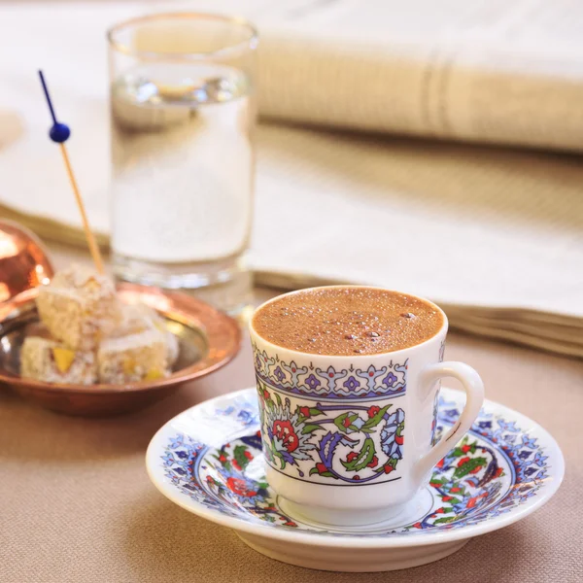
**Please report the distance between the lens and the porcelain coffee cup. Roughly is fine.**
approx. 41 centimetres

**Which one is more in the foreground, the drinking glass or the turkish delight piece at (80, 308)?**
the turkish delight piece

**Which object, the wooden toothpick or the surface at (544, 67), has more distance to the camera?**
the surface at (544, 67)

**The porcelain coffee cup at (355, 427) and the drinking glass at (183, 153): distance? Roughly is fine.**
approx. 22 centimetres

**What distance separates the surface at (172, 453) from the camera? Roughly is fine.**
approx. 44 centimetres

